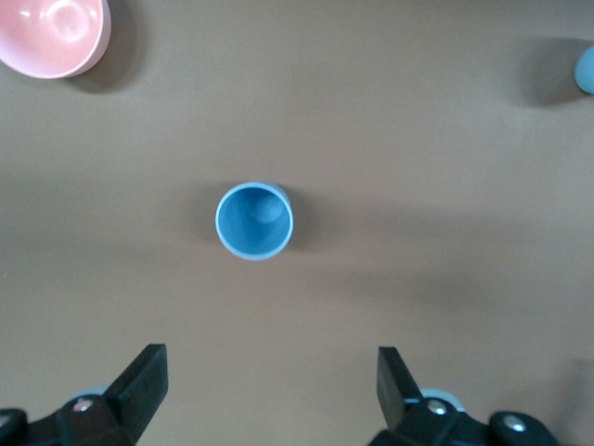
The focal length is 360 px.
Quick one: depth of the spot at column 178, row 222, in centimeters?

About 47.5 cm

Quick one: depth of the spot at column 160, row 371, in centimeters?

About 14.3 cm

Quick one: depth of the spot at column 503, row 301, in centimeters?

About 49.5 cm

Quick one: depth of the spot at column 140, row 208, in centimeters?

About 47.2 cm

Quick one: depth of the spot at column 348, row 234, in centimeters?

About 47.6 cm

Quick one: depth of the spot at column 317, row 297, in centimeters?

About 49.7 cm

